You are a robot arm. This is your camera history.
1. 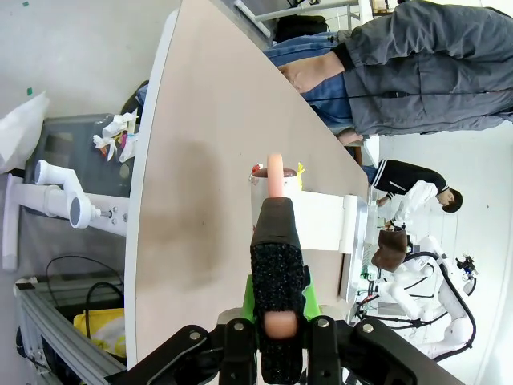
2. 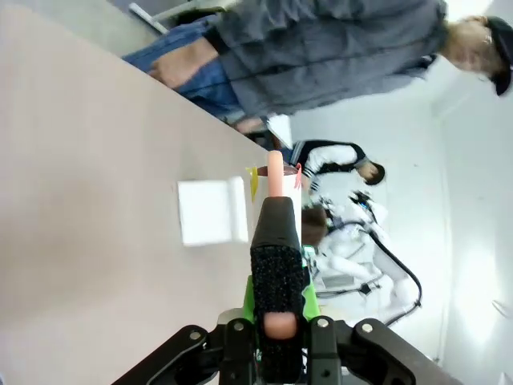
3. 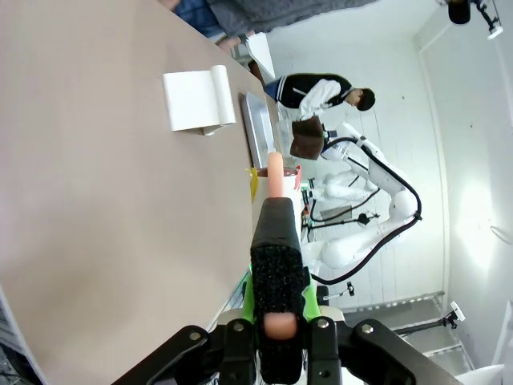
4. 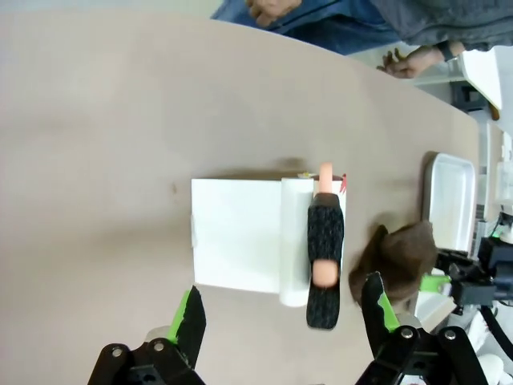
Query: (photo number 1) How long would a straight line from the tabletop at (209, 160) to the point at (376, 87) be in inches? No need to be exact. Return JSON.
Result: {"value_in": 22}
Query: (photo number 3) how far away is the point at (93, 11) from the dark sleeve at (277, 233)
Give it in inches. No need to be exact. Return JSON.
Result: {"value_in": 15}
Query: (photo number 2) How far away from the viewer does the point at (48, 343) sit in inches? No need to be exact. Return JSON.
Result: {"value_in": 8}
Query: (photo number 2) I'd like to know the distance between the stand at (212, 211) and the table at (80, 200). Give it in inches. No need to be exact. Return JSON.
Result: {"value_in": 10}
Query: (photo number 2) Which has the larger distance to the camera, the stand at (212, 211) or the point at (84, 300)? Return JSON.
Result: {"value": "stand at (212, 211)"}
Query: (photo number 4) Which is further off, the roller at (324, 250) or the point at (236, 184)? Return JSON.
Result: {"value": "point at (236, 184)"}
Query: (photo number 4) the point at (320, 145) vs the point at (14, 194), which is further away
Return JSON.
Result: {"value": "point at (320, 145)"}
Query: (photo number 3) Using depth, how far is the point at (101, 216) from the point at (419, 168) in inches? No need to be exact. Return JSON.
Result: {"value_in": 154}
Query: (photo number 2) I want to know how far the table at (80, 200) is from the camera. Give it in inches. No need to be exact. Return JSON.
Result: {"value_in": 10}
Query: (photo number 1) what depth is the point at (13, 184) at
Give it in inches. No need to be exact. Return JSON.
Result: {"value_in": 27}
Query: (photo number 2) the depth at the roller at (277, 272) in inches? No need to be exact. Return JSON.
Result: {"value_in": 4}
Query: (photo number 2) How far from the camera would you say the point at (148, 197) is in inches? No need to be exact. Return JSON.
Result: {"value_in": 15}
